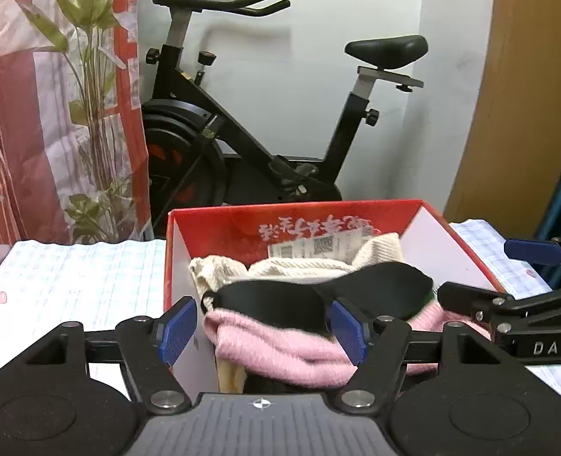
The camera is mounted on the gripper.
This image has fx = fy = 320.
Is the spot at pixel (410, 285) further back in the scene than the pale checked cloth near (75, 280)? Reply YES or NO. -> NO.
Camera-to-red box near (296, 219) range? -> 35.2 centimeters.
distance camera the cream knit cloth near (313, 267) -> 37.1 centimeters.
Depth to the pink knit cloth near (283, 345), please. -> 20.7 centimeters.
How long would a straight line from the red box near (296, 219) to the spot at pixel (196, 174) be? -> 77.2 centimeters.
